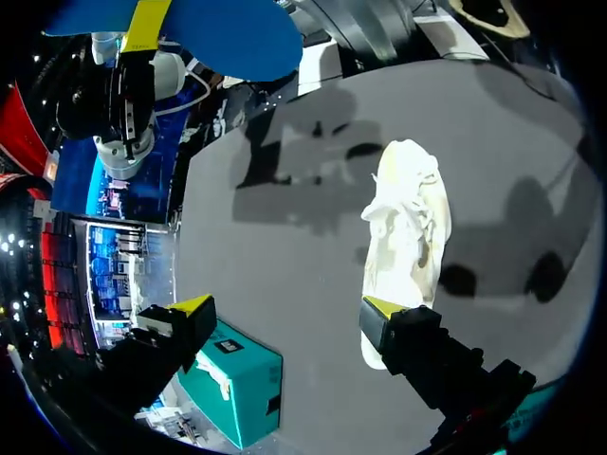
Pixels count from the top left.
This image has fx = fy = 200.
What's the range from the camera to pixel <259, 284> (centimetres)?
43.8 centimetres
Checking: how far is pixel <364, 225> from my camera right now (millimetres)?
306 millimetres
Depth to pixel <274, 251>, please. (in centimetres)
41.7 centimetres
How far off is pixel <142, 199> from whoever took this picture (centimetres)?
247.0 centimetres
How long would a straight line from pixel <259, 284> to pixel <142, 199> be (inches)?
124.6 inches
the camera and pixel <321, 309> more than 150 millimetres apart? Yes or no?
yes
